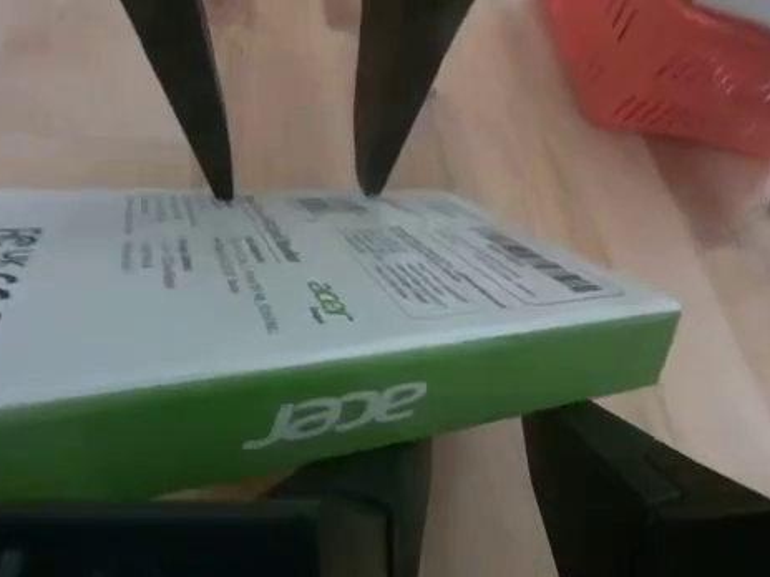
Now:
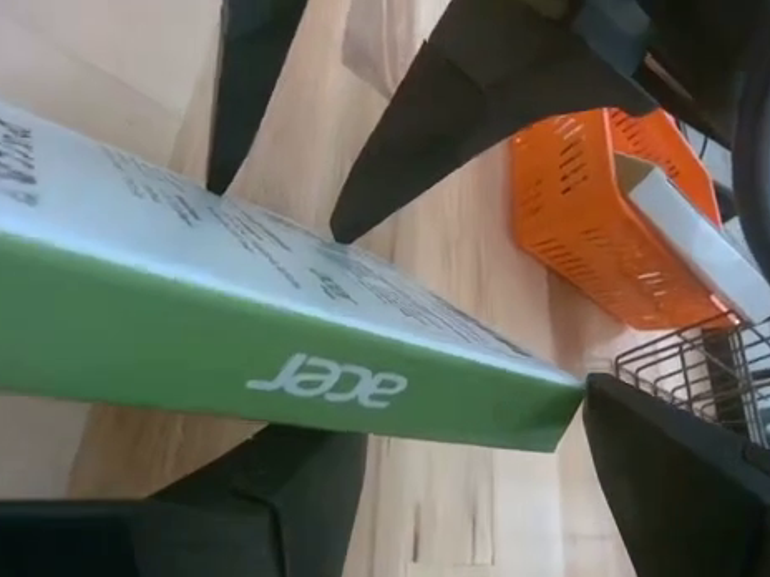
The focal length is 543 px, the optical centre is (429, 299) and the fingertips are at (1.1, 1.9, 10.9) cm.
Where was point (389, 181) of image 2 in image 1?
[384, 101]
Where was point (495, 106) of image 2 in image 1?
out of view
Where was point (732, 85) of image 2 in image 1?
out of view
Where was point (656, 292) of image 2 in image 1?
out of view
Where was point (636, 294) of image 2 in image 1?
[766, 115]
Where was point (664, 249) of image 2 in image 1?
out of view
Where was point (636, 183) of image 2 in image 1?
out of view
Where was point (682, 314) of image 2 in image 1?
out of view
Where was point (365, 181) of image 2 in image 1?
[367, 119]
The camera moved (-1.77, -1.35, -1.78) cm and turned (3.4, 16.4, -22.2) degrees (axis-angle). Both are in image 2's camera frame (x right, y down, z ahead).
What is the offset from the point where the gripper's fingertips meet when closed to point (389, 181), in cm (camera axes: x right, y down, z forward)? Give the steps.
Same point in image 1: (384, 101)
Lens distortion: small
Without the rotation = (384, 101) rotated by (-3.4, -16.4, 22.2) degrees = (303, 96)
Disparity in x = 303 - 389 = -86 px
Pixels from centre = 303 - 429 = -126 px
Depth = (focal length * move right - pixels from centre * move ahead) / disparity = (543 * (-1.77) - (-126) * (-1.78)) / (-86) = (-961.11 - 224.28) / (-86) = -1185.39 / (-86) = 13.8 cm
Right of the camera = (x - centre x) * depth / focal length = (389 - 429) * 13.8 / 543 = -1.0 cm
Down from the camera = (y - centre y) * depth / focal length = (181 - 299) * 13.8 / 543 = -3.0 cm
Offset = (right, down, depth) - fingertips = (-1.0, -3.0, 13.8) - (1.1, 1.9, 10.9) = (-2.1, -4.9, 2.9) cm
Would the fingertips close on that exact spot? no
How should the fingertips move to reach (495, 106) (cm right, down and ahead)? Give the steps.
Same point in image 1: out of view, so can't triangulate
Depth: about 11.8 cm
Right of the camera = (x - centre x) * depth / focal length = (495 - 429) * 11.8 / 543 = 1.4 cm
Down from the camera = (y - centre y) * depth / focal length = (106 - 299) * 11.8 / 543 = -4.2 cm
Offset = (right, down, depth) - fingertips = (1.4, -4.2, 11.8) - (1.1, 1.9, 10.9) = (0.3, -6.1, 0.9) cm
Would the fingertips close on that exact spot? no
